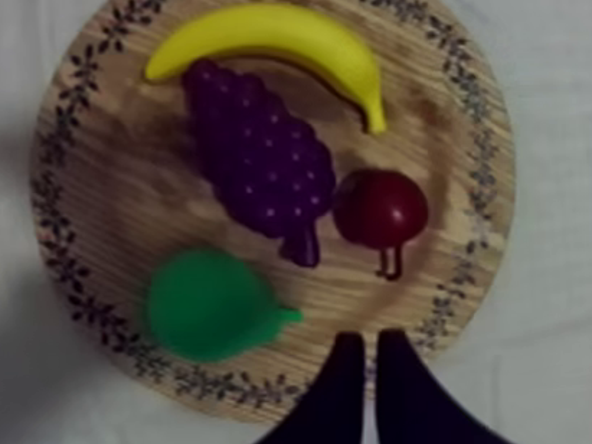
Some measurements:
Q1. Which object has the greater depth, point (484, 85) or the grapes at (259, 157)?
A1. Point (484, 85) is the farther one.

